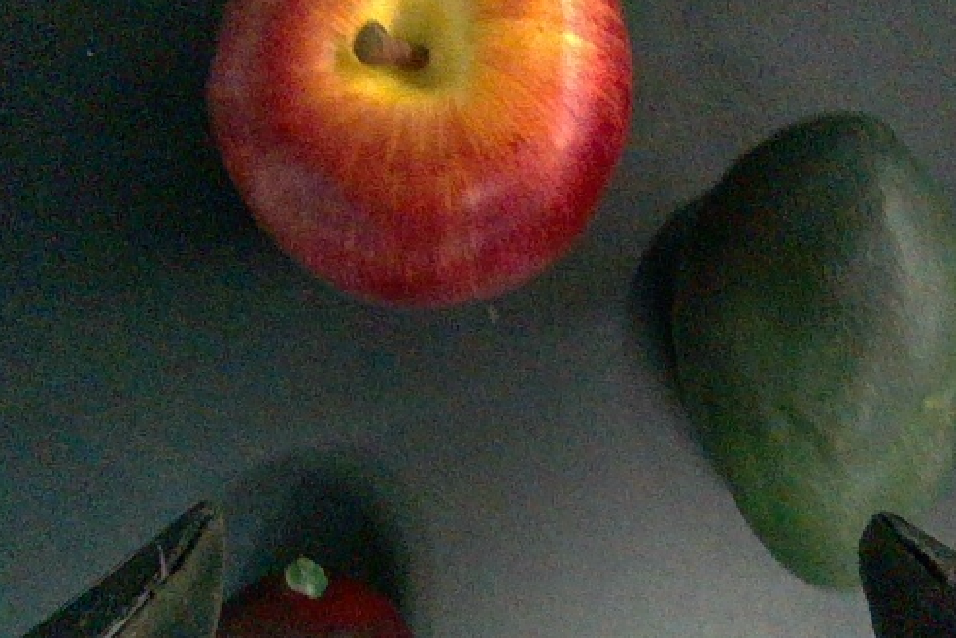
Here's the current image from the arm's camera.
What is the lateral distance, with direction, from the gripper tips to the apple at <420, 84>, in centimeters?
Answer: left: 1.7 centimeters
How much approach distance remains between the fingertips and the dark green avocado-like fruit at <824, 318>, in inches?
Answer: 1.9 inches
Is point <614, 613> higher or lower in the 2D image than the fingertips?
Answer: lower
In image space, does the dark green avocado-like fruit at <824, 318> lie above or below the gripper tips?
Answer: above
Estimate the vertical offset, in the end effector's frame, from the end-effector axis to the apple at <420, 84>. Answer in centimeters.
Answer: up: 4.7 centimeters
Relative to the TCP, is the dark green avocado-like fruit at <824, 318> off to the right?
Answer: yes
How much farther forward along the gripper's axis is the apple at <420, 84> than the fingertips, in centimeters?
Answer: 5.2 centimeters
